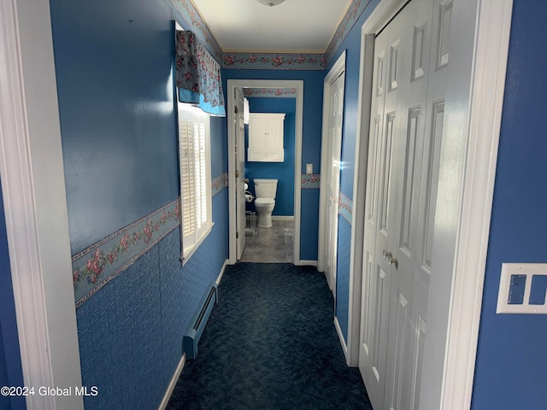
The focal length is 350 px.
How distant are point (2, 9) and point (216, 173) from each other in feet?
9.07

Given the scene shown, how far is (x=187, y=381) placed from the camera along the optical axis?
2145 mm

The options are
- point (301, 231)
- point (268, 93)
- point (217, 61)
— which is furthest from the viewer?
point (268, 93)

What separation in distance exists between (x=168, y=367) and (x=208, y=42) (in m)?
2.52

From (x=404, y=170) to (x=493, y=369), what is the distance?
83 centimetres

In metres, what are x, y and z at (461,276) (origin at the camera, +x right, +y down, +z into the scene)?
(0.44, 0.17, 0.81)

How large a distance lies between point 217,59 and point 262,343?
2653 mm

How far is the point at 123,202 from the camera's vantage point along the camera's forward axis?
140 cm

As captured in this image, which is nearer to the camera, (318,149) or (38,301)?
(38,301)

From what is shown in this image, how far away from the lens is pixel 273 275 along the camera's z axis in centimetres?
387

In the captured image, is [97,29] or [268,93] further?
[268,93]

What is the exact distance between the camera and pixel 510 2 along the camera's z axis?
0.72 metres

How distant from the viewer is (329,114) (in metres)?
3.66

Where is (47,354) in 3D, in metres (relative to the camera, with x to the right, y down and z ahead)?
(-0.55, 0.36, 0.85)

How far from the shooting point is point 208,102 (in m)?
2.51

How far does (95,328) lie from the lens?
120cm

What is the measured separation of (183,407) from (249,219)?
4.39 m

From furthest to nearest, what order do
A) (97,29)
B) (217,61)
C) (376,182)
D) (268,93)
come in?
(268,93), (217,61), (376,182), (97,29)

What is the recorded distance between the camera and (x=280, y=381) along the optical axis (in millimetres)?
2160

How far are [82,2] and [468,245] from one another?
4.28 feet

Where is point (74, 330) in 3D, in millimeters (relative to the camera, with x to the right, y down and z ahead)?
(-546, 346, 959)

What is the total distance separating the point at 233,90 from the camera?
12.6ft

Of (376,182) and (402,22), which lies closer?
(402,22)
